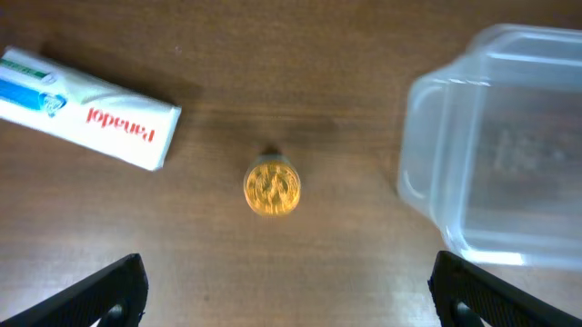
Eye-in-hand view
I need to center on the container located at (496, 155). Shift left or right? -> right
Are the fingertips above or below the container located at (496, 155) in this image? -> below
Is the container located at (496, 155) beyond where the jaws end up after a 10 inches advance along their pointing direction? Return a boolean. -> false
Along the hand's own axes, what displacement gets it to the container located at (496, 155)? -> 7.4 inches right, 1.5 inches down and 6.9 inches forward
